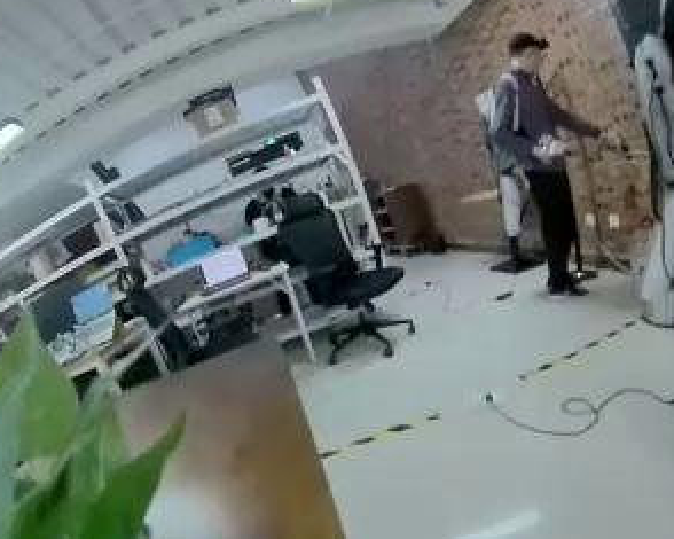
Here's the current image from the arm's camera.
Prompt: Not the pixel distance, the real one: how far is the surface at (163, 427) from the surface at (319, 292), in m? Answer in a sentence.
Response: Measured point to point, the surface at (163, 427) and the surface at (319, 292) are 1.88 m apart.

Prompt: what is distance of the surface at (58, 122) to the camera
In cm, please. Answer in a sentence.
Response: In this image, the depth of the surface at (58, 122) is roughly 263 cm.

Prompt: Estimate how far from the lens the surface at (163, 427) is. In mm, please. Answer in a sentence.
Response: Looking through the camera, the surface at (163, 427) is about 452 mm away.

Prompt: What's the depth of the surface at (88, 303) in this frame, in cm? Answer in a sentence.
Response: The surface at (88, 303) sits 198 cm from the camera.

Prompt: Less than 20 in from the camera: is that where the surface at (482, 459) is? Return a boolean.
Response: False

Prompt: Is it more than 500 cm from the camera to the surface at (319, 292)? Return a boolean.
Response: False

